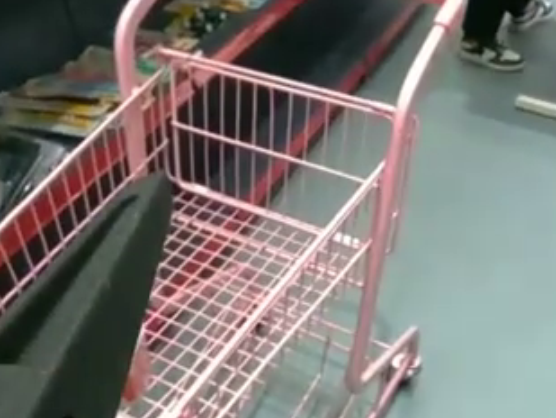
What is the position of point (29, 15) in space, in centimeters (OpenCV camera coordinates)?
(-49.6, -38.6, 125.8)

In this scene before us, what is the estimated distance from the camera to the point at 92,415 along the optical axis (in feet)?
0.304

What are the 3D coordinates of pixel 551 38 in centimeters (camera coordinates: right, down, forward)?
(102.7, -64.2, 216.4)

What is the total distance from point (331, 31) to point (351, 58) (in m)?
0.173

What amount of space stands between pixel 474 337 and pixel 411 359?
0.194 m

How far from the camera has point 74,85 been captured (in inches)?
49.93

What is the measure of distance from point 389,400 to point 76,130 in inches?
32.21

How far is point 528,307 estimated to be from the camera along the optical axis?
1.368 meters

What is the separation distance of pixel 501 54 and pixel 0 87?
5.154 feet

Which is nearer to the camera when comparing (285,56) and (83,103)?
(83,103)

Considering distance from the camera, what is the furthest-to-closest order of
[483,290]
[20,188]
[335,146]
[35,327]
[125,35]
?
1. [335,146]
2. [483,290]
3. [20,188]
4. [125,35]
5. [35,327]

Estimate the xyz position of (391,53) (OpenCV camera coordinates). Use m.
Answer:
(0.405, -0.561, 2.140)

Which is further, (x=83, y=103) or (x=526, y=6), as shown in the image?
(x=526, y=6)

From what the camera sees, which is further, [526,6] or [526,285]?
[526,6]

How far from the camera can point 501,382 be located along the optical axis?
1.243m

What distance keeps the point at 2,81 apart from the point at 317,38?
1.054 meters

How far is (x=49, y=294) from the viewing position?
3.70 inches

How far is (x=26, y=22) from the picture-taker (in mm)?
1256

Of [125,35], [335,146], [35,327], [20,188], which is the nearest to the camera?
[35,327]

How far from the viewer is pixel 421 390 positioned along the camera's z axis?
48.97 inches

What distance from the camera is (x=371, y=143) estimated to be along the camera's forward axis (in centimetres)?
181.7

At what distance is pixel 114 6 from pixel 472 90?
115.1 centimetres

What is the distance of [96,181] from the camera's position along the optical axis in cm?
110.8
